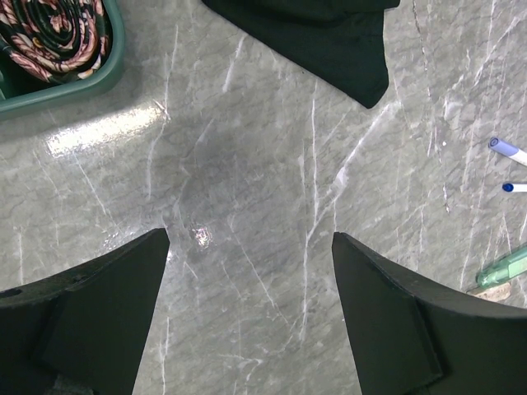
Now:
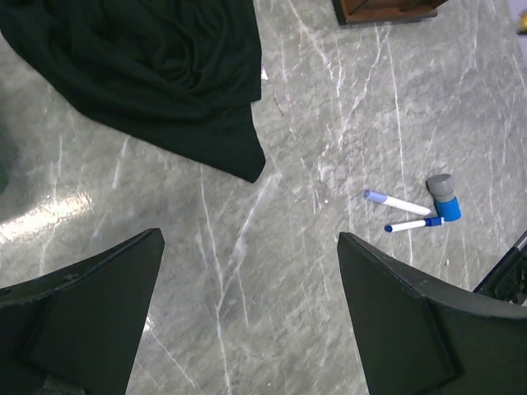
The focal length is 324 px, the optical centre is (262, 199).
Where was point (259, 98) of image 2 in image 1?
[397, 4]
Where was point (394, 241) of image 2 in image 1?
[509, 203]
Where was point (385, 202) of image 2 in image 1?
[513, 156]
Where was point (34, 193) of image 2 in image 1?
[147, 86]
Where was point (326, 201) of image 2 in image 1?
[444, 143]
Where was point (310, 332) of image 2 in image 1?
hidden
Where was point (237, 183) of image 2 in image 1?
[351, 106]
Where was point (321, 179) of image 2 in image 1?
[444, 117]
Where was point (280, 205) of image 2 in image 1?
[392, 139]
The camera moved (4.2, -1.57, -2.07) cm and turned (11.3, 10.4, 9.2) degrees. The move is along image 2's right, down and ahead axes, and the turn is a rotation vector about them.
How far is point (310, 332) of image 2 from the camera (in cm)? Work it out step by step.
Match in image 1: hidden, so can't triangulate
Estimated depth ≈ 36.2 cm
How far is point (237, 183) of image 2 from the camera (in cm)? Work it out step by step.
Match in image 1: (351, 106)
Lens distortion: small
Without the rotation = (351, 106) rotated by (-11.3, -10.4, -9.2) degrees = (278, 166)
Shift in x = 278 - 237 = 41 px
Pixels from centre = 278 - 262 = 16 px
Depth = (focal length × move right - pixels from centre × move ahead) / shift = (324 × 4.2 - 16 × (-2.07)) / 41 = (1360.8 - (-33.12)) / 41 = 1393.92 / 41 = 34.0 cm
